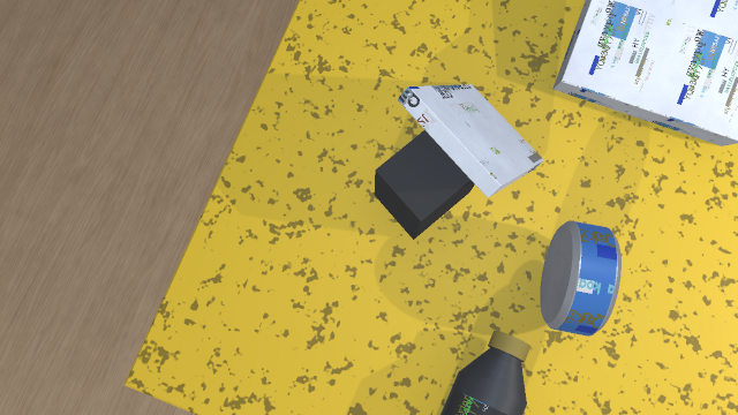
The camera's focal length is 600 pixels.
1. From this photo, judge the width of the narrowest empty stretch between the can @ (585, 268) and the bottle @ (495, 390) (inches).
~0.8 in
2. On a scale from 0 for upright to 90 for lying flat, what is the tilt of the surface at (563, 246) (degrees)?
~0 degrees
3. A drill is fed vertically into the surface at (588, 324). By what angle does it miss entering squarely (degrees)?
~60 degrees
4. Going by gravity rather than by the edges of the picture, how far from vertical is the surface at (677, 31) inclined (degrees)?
~75 degrees
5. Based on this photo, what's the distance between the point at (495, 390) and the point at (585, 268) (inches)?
~4.3 in
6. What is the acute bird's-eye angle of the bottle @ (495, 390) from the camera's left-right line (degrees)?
~65 degrees
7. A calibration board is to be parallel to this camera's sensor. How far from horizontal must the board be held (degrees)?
~13 degrees
